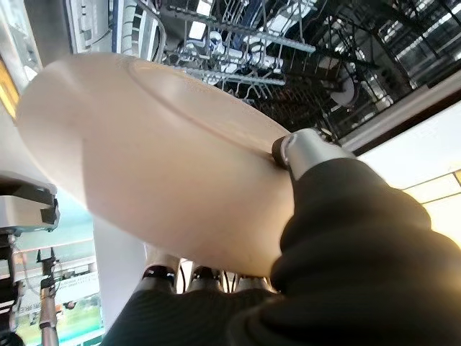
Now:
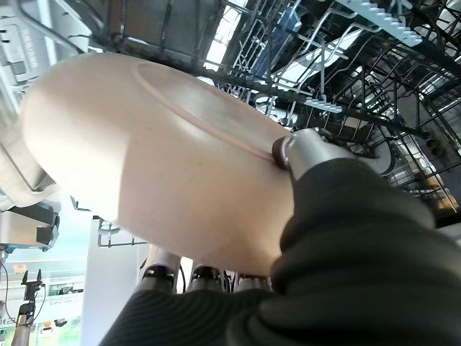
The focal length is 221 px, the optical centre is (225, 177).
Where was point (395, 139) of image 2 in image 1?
[357, 74]
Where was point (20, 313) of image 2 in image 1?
[42, 287]
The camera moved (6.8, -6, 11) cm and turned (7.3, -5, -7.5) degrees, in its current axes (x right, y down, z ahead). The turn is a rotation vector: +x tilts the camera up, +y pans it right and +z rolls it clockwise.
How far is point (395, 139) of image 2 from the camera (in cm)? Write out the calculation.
Same point in image 1: (357, 74)
Lens distortion: small
Without the rotation = (357, 74) rotated by (-7.3, 5, 7.5) degrees = (389, 121)
Parallax in y = 121 - 139 = -18 px
Pixels from centre = 121 - 177 = -56 px
Depth = (focal length * move down - pixels from centre * move ahead) / parallax = (221 * (-6) - (-56) * 11) / (-18) = (-1326 - (-616)) / (-18) = -710 / (-18) = 39.4 cm
